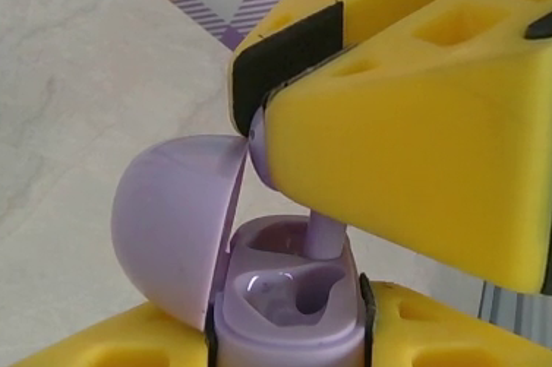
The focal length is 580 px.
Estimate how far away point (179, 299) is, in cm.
6.8
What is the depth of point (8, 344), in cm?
34.0
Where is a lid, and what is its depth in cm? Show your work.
Position in the image: (174, 202)
Endpoints: (155, 303), (188, 138)
Size in pixels = sqrt((188 - 155)^2 + (303 - 138)^2) = 168 px
Real size: about 2.2 cm
Depth = focal length * real size / size in pixels = 580 * 2.2 / 168 = 7.6 cm
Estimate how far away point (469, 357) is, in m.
0.07
